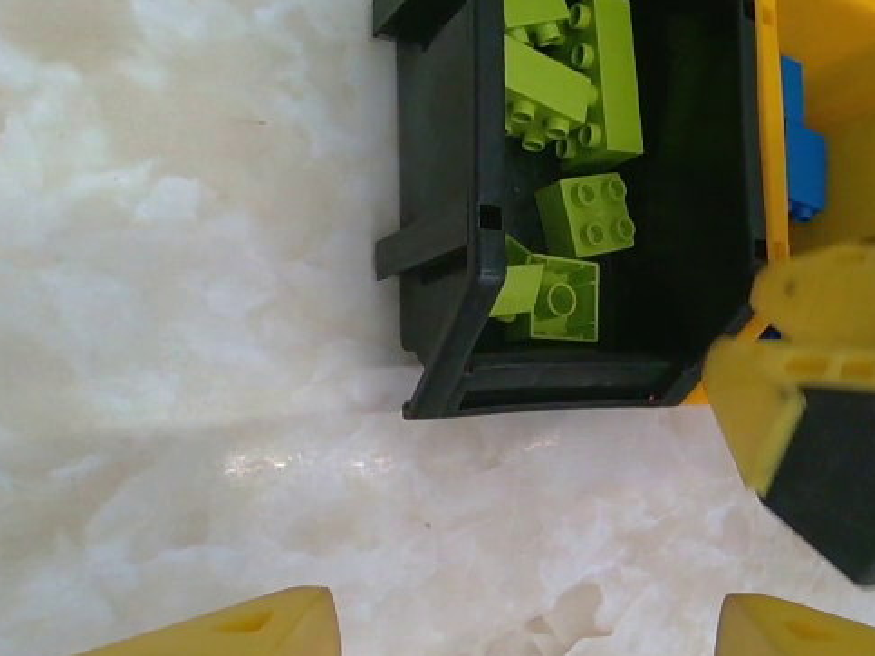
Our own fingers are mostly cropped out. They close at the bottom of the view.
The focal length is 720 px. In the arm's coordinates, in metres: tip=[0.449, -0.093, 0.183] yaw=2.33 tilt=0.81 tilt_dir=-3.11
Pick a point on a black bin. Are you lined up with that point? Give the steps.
Black bin: pixel (535, 379)
Going straight down, the gripper lands at: (236, 520)
Gap right in the image ≈ 0.086 m
Gap up in the image ≈ 0.048 m
Image right, in the arm's axes = (cos(yaw), sin(yaw)) = (cos(2.33), sin(2.33)) = (-0.688, 0.725)
Image up, in the arm's axes = (-sin(yaw), cos(yaw)) = (-0.725, -0.688)
Move = gap right × image right + gap up × image up = 0.086 × (-0.688, 0.725) + 0.048 × (-0.725, -0.688) = (-0.094, 0.029) m
Target = tip + move = (0.449, -0.093) + (-0.094, 0.029) = (0.355, -0.064) m
Distance to move = √((-0.094)² + 0.029²) = 0.098 m
Lined up (within 0.02 m)? 0.098 ≥ 0.02, so no
